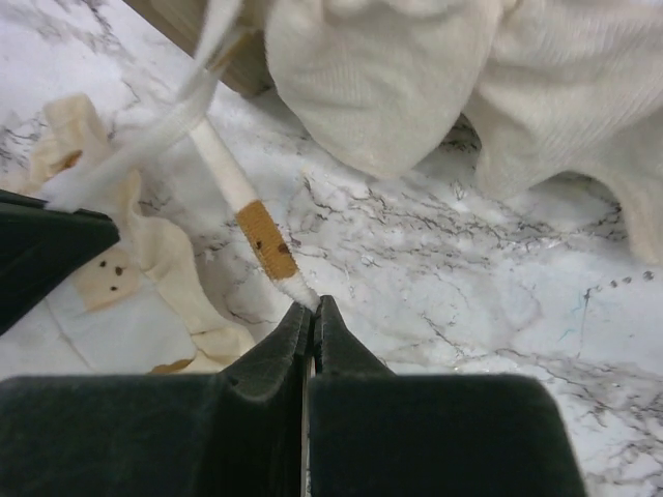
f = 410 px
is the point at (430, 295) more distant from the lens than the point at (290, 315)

yep

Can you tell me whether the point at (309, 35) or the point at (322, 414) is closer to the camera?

the point at (322, 414)

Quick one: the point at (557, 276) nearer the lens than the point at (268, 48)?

nope

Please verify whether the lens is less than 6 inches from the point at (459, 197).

nope

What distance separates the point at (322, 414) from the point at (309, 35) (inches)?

approx. 4.9 inches

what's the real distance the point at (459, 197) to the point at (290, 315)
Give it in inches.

approx. 6.2 inches

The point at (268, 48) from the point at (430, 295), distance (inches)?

approx. 6.7 inches

